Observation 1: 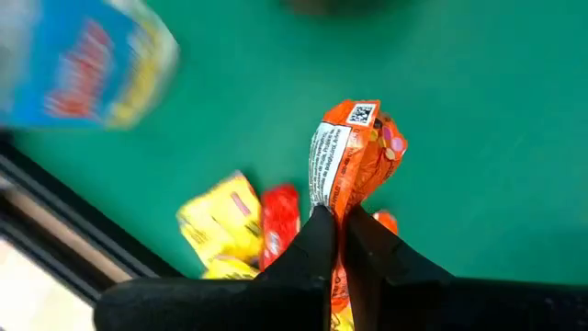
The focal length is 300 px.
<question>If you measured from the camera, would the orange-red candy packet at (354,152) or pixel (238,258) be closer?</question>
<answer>the orange-red candy packet at (354,152)</answer>
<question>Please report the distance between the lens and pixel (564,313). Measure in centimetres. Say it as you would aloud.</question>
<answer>three centimetres</answer>
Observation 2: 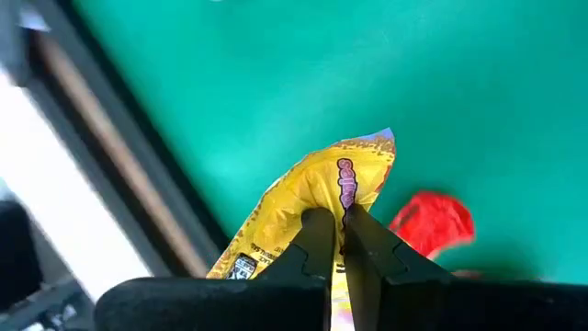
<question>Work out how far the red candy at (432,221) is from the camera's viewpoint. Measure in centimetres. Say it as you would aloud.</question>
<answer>fifteen centimetres</answer>
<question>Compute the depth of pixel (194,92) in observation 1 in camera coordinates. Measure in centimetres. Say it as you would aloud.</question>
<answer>twenty-five centimetres</answer>
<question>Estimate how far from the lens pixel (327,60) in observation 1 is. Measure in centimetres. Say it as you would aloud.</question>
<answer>twenty-three centimetres</answer>
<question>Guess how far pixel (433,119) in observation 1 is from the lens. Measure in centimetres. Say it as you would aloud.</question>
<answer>twenty-three centimetres</answer>
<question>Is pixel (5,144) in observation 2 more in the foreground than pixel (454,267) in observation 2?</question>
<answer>no</answer>
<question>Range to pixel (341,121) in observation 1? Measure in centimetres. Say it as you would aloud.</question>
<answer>eleven centimetres</answer>
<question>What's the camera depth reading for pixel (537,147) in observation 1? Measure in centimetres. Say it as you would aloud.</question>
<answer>twenty-two centimetres</answer>
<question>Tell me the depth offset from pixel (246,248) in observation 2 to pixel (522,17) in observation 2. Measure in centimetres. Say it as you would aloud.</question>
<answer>three centimetres</answer>
